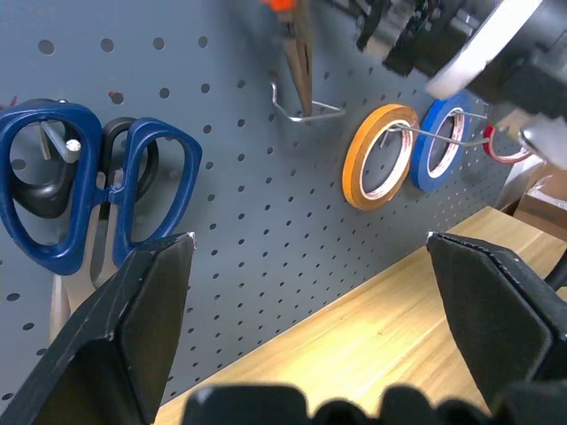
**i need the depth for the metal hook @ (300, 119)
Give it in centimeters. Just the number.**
23.8

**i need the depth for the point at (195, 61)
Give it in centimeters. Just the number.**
18.6

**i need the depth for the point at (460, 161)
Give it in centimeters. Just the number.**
47.1

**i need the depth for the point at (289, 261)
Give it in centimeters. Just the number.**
33.2

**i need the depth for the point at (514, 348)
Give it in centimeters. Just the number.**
6.9

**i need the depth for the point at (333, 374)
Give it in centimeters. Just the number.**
35.5

